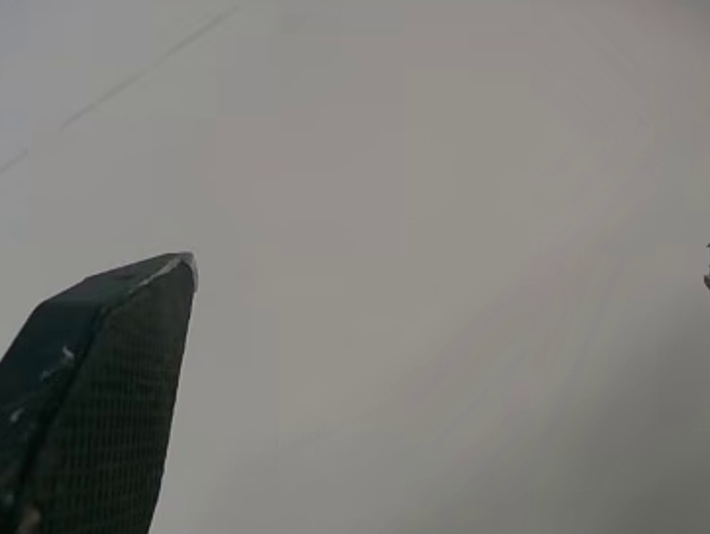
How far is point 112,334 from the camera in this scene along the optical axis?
0.248ft

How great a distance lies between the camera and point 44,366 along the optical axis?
2.73 inches

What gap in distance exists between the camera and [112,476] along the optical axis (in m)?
0.076

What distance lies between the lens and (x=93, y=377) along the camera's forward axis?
0.233ft

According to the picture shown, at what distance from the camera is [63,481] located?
0.066 meters

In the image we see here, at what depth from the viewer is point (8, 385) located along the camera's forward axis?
0.068 m

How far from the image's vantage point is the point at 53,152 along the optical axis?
28.3 cm

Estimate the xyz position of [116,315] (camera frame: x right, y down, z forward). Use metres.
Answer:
(-0.023, 0.005, 0.077)

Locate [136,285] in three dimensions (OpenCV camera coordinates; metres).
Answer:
(-0.023, 0.002, 0.083)

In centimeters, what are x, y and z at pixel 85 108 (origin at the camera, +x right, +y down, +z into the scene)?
(-9.8, -5.8, 28.8)

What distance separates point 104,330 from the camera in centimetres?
7.4

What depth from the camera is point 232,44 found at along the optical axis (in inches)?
10.78
